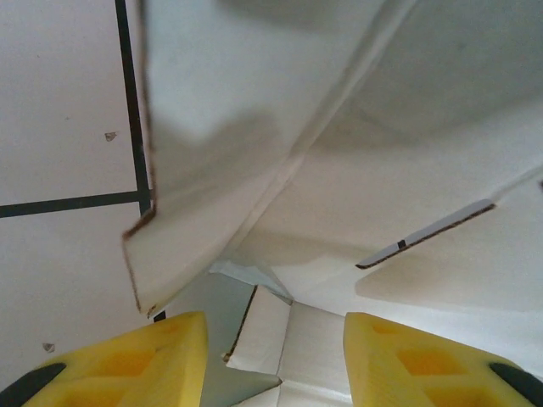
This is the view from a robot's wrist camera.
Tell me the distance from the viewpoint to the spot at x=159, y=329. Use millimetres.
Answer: ~79 millimetres
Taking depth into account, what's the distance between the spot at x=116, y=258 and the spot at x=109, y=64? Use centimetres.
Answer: ~7.4 centimetres
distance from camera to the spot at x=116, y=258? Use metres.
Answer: ~0.112 metres
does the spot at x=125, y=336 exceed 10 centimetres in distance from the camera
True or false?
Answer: false
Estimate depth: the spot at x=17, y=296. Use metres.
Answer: ~0.102 metres
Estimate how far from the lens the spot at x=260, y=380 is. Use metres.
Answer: ~0.114 metres
